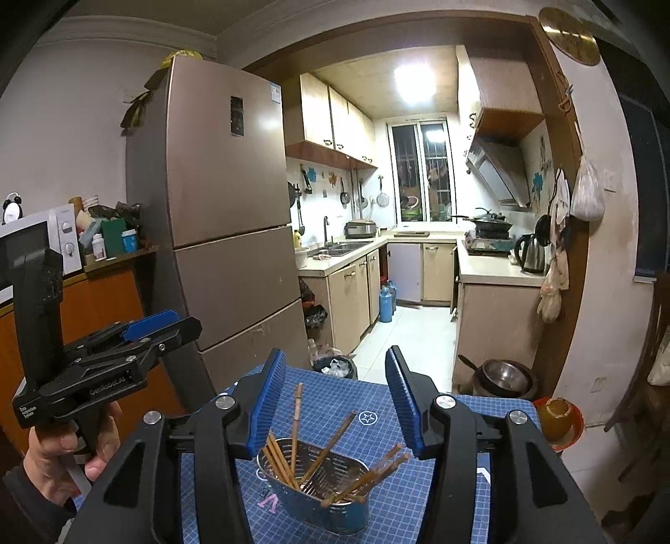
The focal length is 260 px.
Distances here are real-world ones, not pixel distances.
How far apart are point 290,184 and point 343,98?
3.469ft

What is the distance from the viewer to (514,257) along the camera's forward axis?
1307 millimetres

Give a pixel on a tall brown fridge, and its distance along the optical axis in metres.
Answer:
(226, 218), 0.816 metres

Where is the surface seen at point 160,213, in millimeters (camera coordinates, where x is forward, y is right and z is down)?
(683, -571, -236)

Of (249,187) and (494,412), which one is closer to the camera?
(494,412)

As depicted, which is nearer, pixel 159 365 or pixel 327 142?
pixel 159 365

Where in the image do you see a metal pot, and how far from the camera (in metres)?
(505, 376), 1.121 metres

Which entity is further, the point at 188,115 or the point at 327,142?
the point at 327,142

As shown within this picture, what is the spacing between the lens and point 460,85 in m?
1.461

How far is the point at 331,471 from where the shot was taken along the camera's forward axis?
0.295 m

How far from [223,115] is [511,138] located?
5.922 feet

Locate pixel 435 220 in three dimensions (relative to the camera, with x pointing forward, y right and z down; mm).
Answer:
(3083, 1302, -836)

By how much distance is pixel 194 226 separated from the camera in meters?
0.715

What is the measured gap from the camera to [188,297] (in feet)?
2.366

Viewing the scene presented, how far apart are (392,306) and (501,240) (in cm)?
137.0

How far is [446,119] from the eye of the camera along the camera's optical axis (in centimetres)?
248.6

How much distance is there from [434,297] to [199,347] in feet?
8.486

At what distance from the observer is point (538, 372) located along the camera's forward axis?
1050mm

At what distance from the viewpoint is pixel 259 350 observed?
3.237 ft
